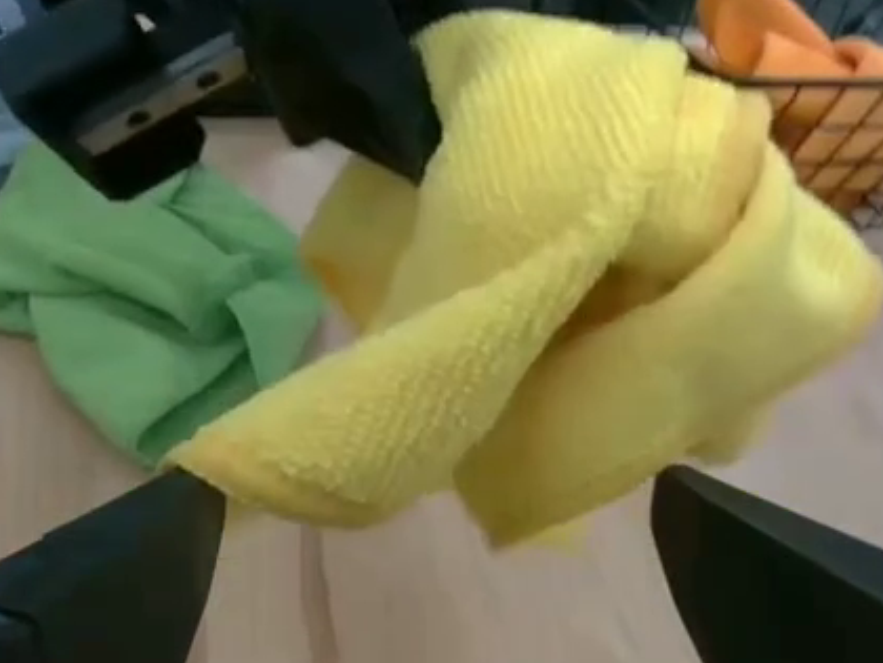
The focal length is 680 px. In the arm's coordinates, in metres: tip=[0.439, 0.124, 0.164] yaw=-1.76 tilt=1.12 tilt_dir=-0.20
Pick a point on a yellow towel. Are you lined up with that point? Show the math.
Yellow towel: pixel (663, 297)
Spot straight below the gripper: (444, 484)
Error right in the picture ≈ 0.033 m
Error up in the picture ≈ 0.019 m
Picture right, in the arm's axes = (cos(yaw), sin(yaw)) = (cos(-1.76), sin(-1.76)) = (-0.188, -0.982)
Picture up, in the arm's axes = (-sin(yaw), cos(yaw)) = (0.982, -0.188)
Move = error right · picture right + error up · picture up = 0.033 · (-0.188, -0.982) + 0.019 · (0.982, -0.188) = (0.012, -0.036) m
Target = tip + move = (0.439, 0.124) + (0.012, -0.036) = (0.451, 0.088) m
Length of the move = √(0.012² + (-0.036)²) = 0.038 m
Lined up (within 0.02 m)? 0.038 ≥ 0.02, so no
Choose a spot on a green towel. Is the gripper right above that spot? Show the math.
Green towel: pixel (154, 287)
Spot straight below the gripper: (444, 484)
Error right in the picture ≈ -0.119 m
Error up in the picture ≈ 0.200 m
Picture right, in the arm's axes = (cos(yaw), sin(yaw)) = (cos(-1.76), sin(-1.76)) = (-0.188, -0.982)
Picture up, in the arm's axes = (-sin(yaw), cos(yaw)) = (0.982, -0.188)
Move = error right · picture right + error up · picture up = -0.119 · (-0.188, -0.982) + 0.200 · (0.982, -0.188) = (0.219, 0.079) m
Target = tip + move = (0.439, 0.124) + (0.219, 0.079) = (0.658, 0.203) m
Length of the move = √(0.219² + 0.079²) = 0.233 m
Lined up (within 0.02 m)? 0.233 ≥ 0.02, so no
